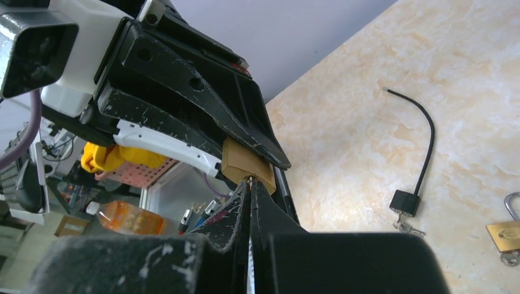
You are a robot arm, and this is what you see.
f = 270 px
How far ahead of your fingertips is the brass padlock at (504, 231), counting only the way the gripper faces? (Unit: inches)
1.7
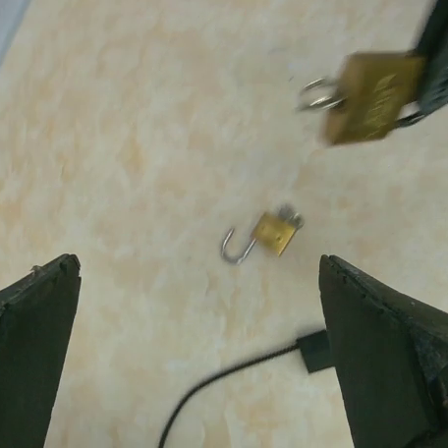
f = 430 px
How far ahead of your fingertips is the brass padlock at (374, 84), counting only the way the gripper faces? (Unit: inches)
2.2
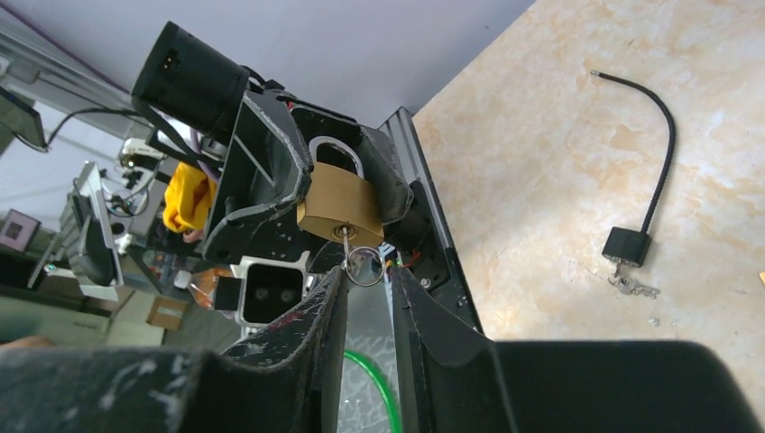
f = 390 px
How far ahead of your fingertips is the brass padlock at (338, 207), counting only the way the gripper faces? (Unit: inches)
0.8
